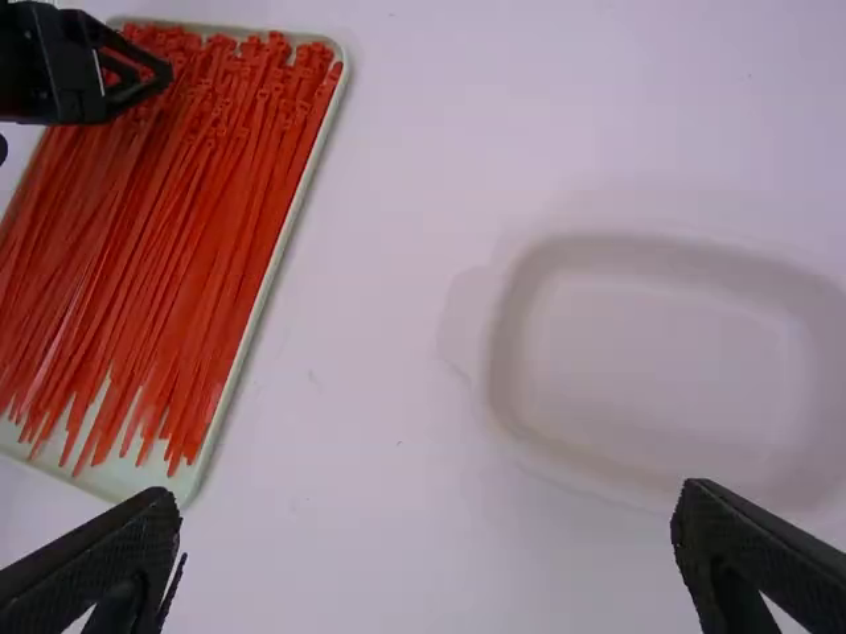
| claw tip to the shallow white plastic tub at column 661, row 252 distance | 10 inches |
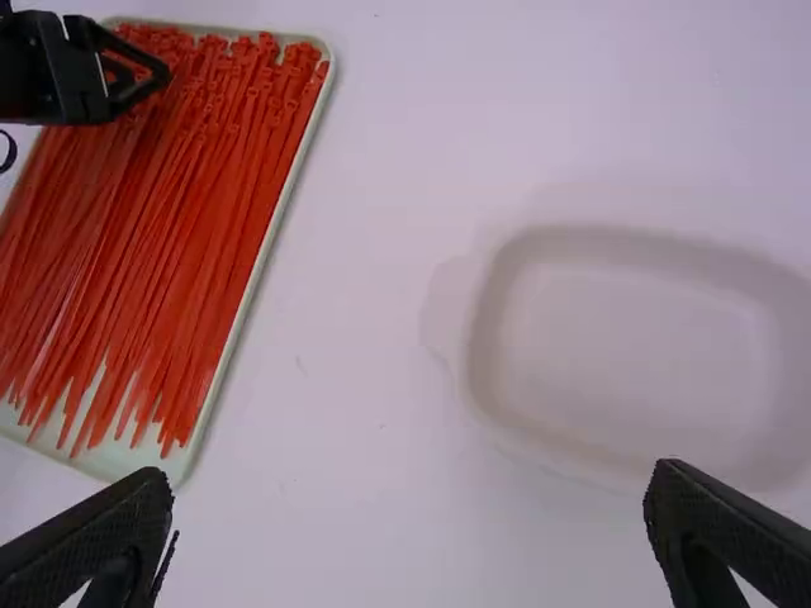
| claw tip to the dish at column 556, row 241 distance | 9 inches |
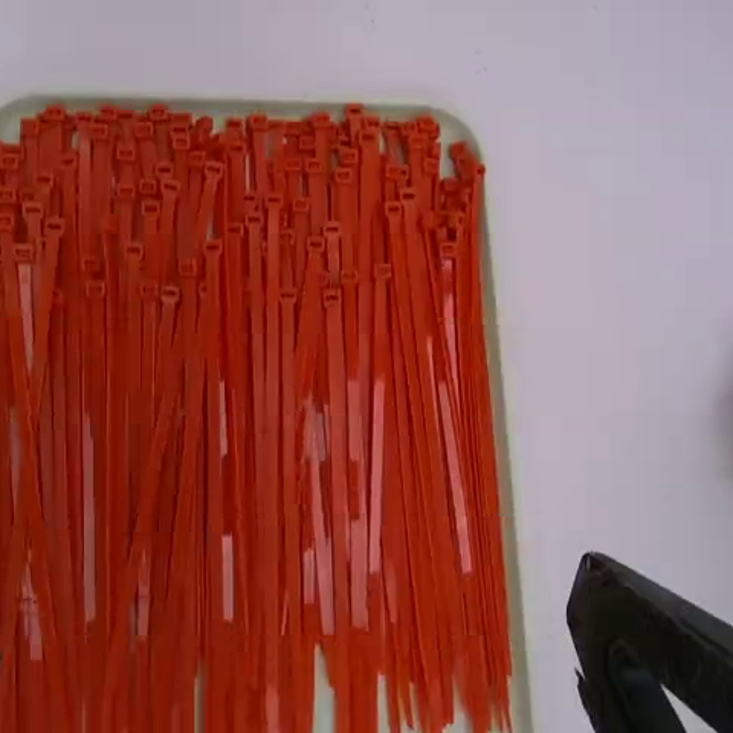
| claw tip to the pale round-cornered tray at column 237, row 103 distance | 11 inches |
